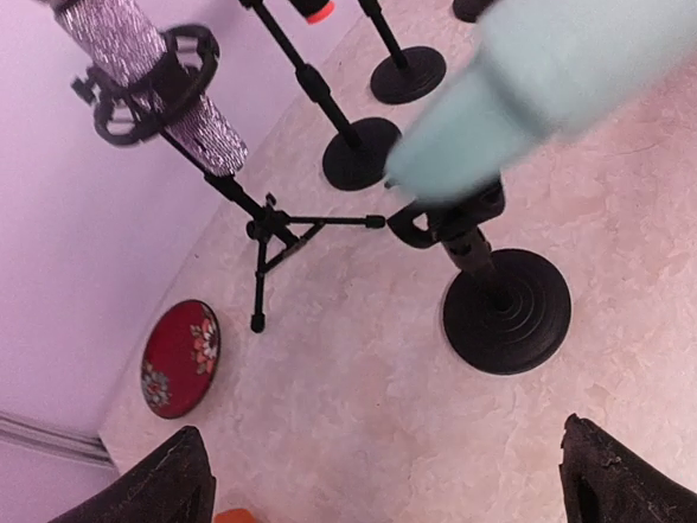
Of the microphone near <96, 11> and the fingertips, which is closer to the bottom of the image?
the fingertips
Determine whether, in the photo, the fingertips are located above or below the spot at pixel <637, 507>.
above
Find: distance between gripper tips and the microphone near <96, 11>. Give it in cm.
23.7 cm
